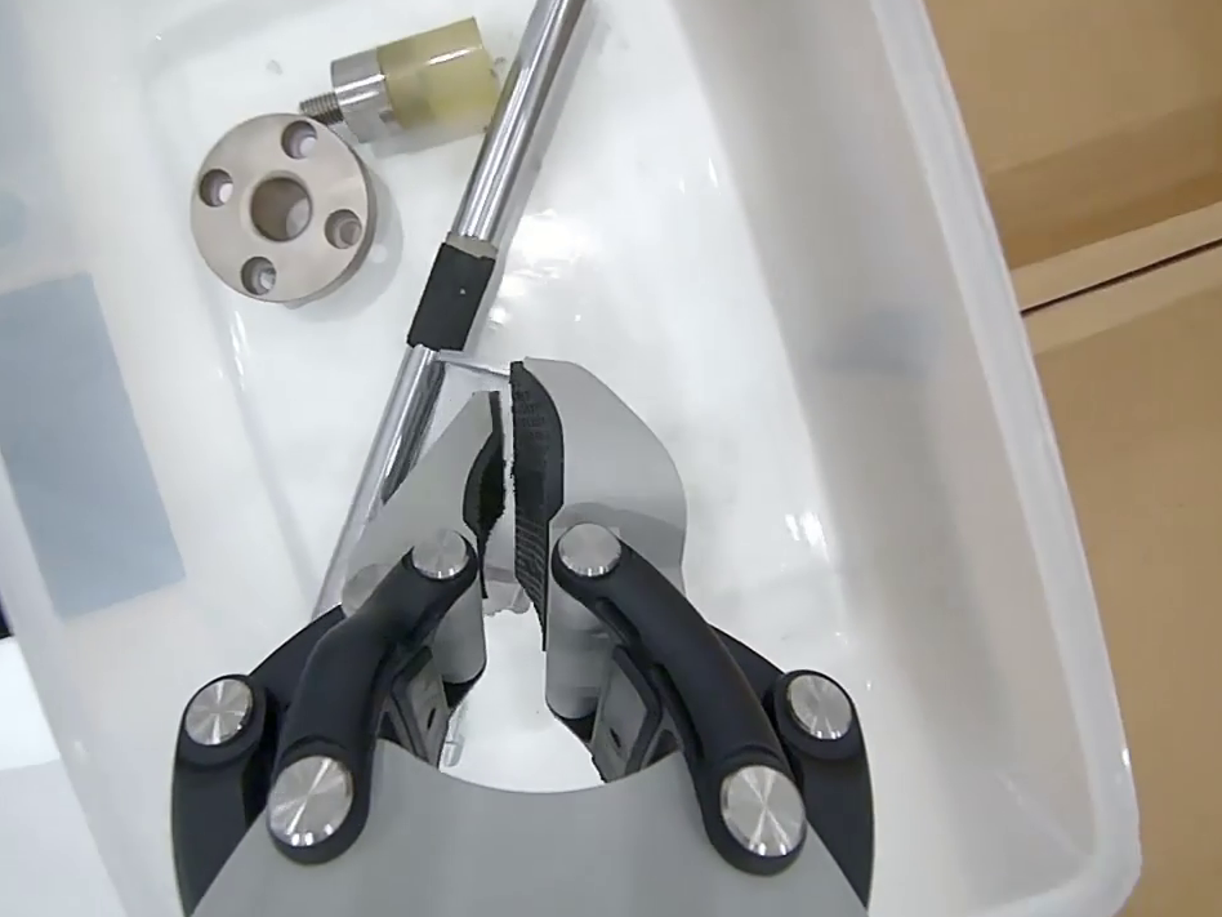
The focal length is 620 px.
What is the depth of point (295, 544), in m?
0.213
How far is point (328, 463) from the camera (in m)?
0.211
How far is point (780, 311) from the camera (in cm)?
19.4
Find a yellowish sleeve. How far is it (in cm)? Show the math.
Position in the image: (415, 85)
Opposite edges: (389, 100), (491, 67)
Size in the image = sqrt((491 - 389)^2 + (100 - 67)^2) = 107 px
Actual size ≈ 3.1 cm
Depth = focal length * actual size / size in the image = 620 * 3.1 / 107 = 18.0 cm
